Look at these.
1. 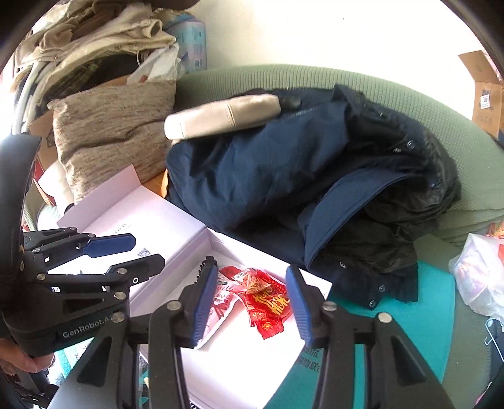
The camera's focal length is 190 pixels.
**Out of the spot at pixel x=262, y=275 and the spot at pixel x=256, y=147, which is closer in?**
The spot at pixel x=256, y=147.

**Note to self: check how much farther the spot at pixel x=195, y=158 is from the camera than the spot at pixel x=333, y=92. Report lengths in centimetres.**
7.5 centimetres.

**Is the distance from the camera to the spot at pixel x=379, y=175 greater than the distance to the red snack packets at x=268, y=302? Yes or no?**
No.

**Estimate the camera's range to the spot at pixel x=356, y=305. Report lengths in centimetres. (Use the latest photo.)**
25.8 centimetres.

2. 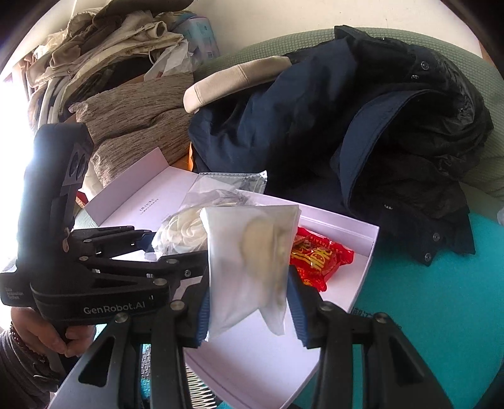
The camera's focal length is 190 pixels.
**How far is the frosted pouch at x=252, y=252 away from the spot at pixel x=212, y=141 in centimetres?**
21.6 centimetres.

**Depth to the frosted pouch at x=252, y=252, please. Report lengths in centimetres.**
11.2 centimetres.

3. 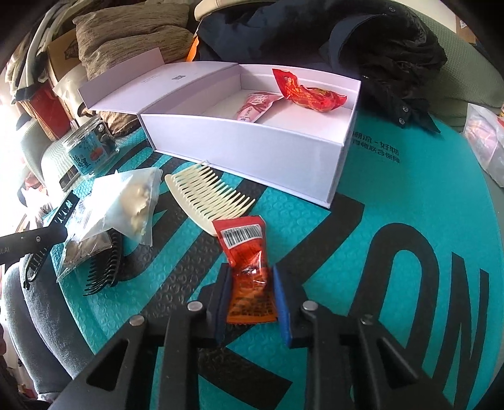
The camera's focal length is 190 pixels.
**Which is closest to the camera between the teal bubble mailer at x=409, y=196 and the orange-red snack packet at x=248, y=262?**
The orange-red snack packet.

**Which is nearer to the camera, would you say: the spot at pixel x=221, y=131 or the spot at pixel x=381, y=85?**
The spot at pixel x=221, y=131.

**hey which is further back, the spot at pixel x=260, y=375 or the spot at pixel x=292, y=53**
The spot at pixel x=292, y=53.

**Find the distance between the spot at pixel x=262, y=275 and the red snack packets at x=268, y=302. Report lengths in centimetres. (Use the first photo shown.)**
4.9 centimetres.

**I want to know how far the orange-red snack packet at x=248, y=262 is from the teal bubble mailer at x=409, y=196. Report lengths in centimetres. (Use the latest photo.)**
17.7 centimetres.

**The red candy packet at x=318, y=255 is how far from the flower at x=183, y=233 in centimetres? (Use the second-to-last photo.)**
14.3 centimetres.

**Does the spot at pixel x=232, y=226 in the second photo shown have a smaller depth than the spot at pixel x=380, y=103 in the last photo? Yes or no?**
Yes.

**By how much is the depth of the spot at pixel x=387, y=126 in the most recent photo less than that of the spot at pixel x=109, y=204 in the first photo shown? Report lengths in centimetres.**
12.0 centimetres.

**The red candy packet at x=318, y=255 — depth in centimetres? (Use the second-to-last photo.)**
20.2 centimetres.

